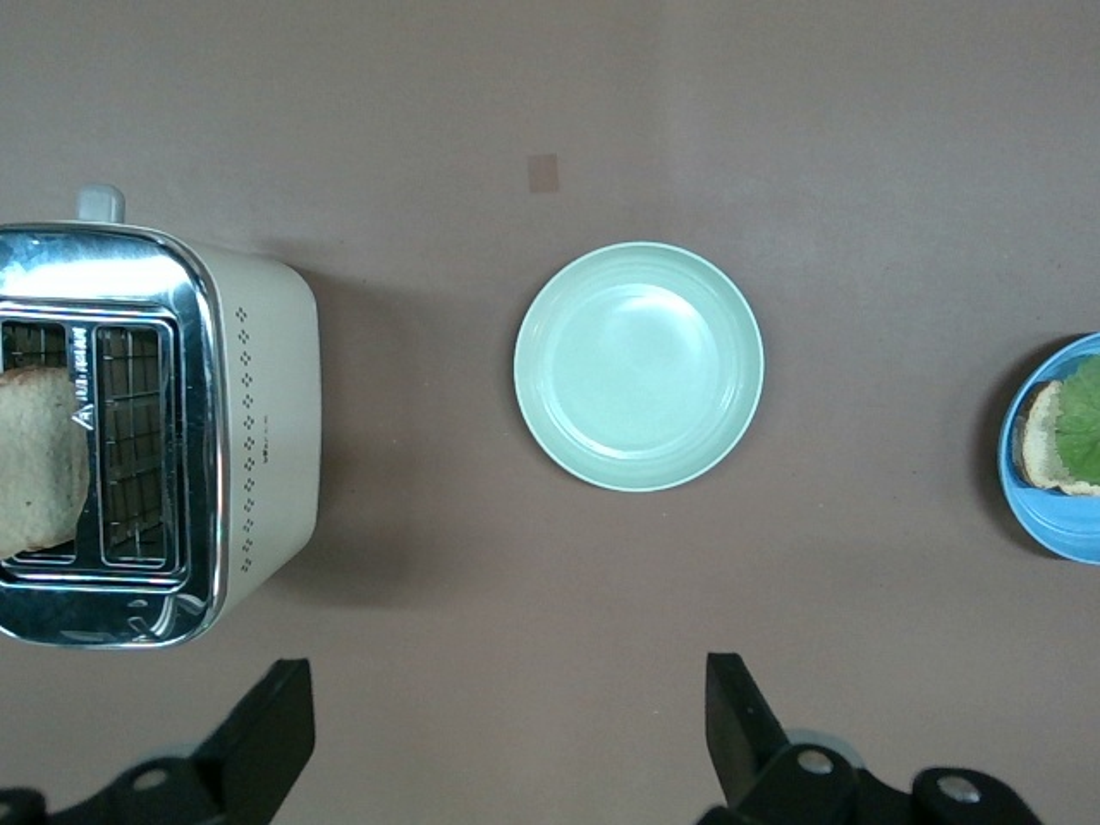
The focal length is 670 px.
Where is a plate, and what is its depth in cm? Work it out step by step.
Position in the image: (640, 351)
Endpoints: (514, 366), (762, 366)
Size in the image = 762 - 514 = 248 px
Real size ≈ 19.8 cm
Depth = focal length × real size / size in the image = 670 × 19.8 / 248 = 53.5 cm
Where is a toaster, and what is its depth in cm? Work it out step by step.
Position in the image: (184, 342)
Endpoints: (160, 231), (160, 645)
Size in the image = 645 - 231 = 414 px
Real size ≈ 23.9 cm
Depth = focal length × real size / size in the image = 670 × 23.9 / 414 = 38.7 cm
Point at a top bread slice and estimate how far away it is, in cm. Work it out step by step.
Position in the image: (43, 446)
Endpoints: (44, 368), (44, 549)
Size in the image = 549 - 368 = 181 px
Real size ≈ 10.3 cm
Depth = focal length × real size / size in the image = 670 × 10.3 / 181 = 38.1 cm
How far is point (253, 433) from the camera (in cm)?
41.4
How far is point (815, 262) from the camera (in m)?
0.543
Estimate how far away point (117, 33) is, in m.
0.515
